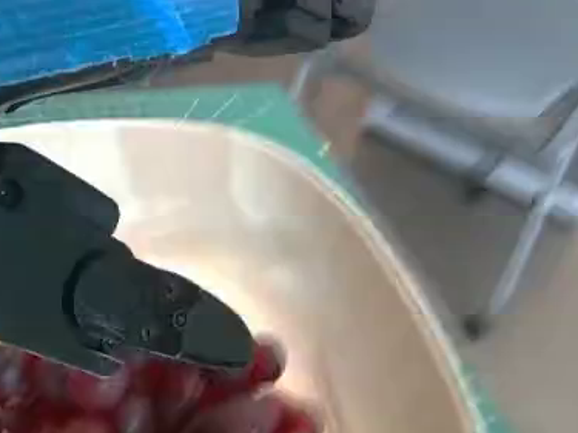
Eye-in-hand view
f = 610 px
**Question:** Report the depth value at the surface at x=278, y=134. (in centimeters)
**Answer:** 41.5 centimetres

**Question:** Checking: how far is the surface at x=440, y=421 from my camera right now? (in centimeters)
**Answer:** 24.3 centimetres

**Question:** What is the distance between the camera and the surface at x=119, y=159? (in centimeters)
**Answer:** 29.1 centimetres

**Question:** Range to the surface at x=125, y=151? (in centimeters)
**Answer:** 29.0 centimetres

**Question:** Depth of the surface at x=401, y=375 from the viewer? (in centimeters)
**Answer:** 26.1 centimetres

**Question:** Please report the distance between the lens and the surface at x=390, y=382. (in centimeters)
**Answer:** 26.3 centimetres

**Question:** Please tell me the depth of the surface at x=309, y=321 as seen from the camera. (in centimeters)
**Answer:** 29.7 centimetres

